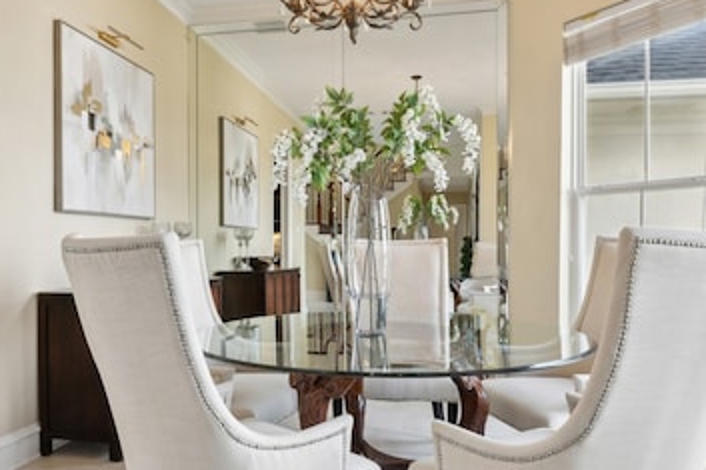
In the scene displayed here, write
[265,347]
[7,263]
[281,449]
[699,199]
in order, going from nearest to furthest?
[281,449]
[265,347]
[7,263]
[699,199]

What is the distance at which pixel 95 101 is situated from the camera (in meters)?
3.51

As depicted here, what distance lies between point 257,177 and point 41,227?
137 inches

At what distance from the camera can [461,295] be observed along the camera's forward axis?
16.2 feet

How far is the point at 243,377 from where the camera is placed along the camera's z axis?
2.67 m

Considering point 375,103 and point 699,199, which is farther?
point 375,103

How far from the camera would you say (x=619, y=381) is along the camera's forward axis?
4.08 ft

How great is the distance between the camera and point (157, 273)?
131 cm

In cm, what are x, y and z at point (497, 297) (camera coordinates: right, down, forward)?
(107, 47, 466)

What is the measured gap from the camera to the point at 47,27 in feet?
10.3

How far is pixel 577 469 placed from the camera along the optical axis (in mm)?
1286

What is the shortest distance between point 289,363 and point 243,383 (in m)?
0.91

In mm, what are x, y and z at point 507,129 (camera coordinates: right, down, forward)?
(1090, -754, 4464)

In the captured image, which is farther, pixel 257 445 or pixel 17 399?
pixel 17 399

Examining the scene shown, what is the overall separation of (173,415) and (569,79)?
3485 mm

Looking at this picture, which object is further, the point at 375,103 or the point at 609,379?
the point at 375,103

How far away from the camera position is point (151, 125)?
4.21 m

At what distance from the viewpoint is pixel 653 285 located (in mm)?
1220

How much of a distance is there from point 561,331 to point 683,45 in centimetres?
194

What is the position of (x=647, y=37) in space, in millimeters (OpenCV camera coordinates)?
(1617, -1092, 3503)

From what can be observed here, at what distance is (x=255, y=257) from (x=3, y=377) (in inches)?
140

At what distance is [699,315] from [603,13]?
9.70 ft

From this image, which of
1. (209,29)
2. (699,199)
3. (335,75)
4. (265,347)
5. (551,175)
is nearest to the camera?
(265,347)
